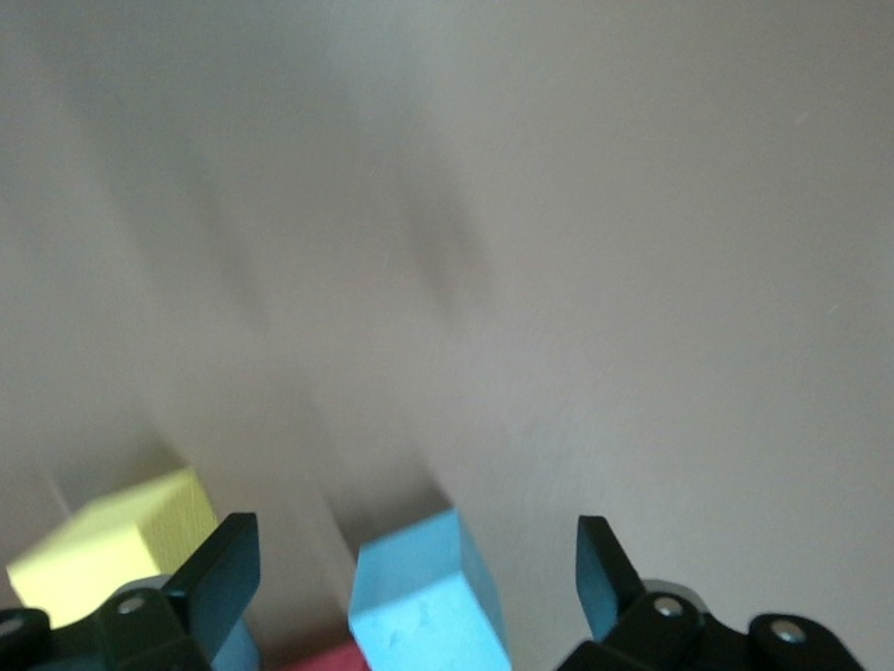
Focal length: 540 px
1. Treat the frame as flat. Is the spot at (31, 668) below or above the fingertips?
Below.
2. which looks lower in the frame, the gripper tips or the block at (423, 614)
The block at (423, 614).
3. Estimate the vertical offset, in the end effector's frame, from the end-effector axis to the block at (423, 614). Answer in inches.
Down: 2.5 inches.
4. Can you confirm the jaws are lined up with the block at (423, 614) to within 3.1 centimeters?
No.
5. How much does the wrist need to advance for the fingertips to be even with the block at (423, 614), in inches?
2.6 inches.
